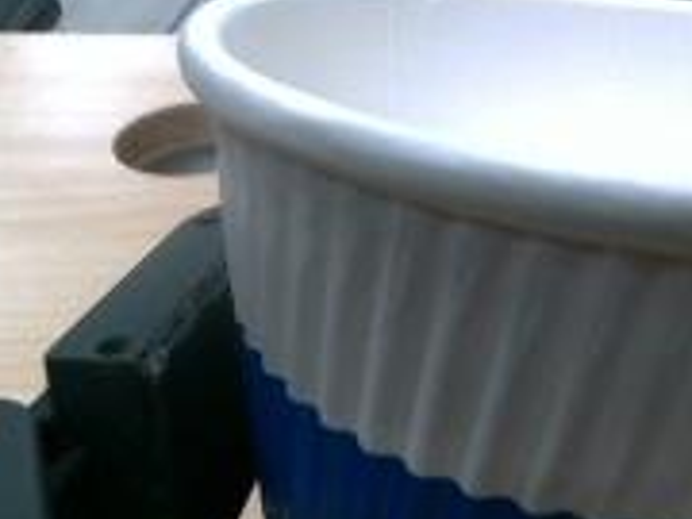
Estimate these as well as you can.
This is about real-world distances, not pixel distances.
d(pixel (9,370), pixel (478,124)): 13 centimeters.
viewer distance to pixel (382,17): 10 centimeters.
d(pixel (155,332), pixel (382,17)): 5 centimeters.
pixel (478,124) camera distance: 11 centimeters.
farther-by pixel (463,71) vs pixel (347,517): 5 centimeters.
